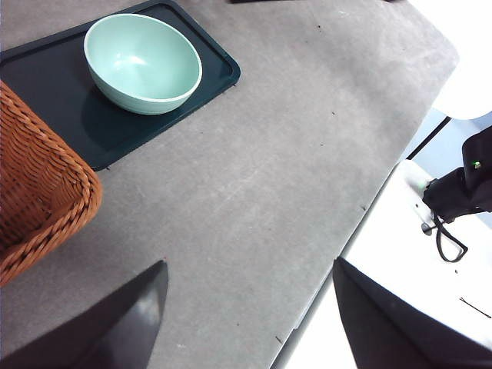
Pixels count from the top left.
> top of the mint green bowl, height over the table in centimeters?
5.5 cm
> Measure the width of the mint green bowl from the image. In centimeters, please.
12.4 cm
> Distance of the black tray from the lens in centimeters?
38.3 cm
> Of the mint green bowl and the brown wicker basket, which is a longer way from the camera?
the mint green bowl
